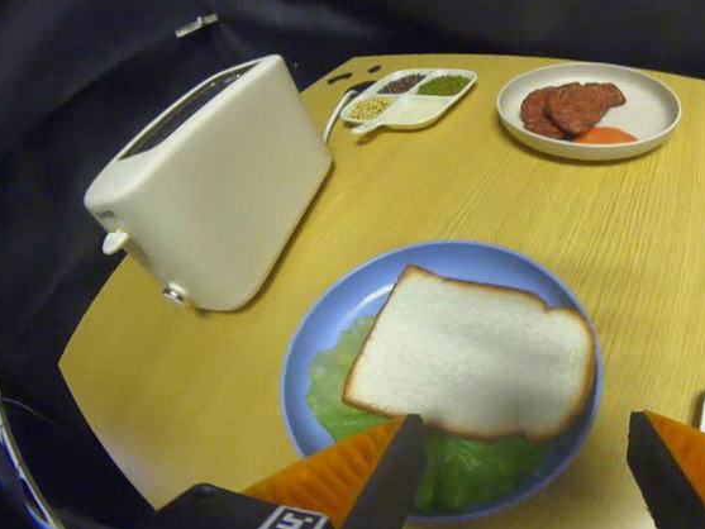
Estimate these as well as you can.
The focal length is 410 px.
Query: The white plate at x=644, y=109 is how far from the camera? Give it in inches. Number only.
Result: 13.8
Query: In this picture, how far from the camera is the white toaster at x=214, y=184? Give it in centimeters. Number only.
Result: 31.3
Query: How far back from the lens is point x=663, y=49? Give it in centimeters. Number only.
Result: 39.3
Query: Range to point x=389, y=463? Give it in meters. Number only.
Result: 0.116
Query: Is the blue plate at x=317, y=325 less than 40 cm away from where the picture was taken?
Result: Yes
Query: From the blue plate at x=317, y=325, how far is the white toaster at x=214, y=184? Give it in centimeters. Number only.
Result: 14.7
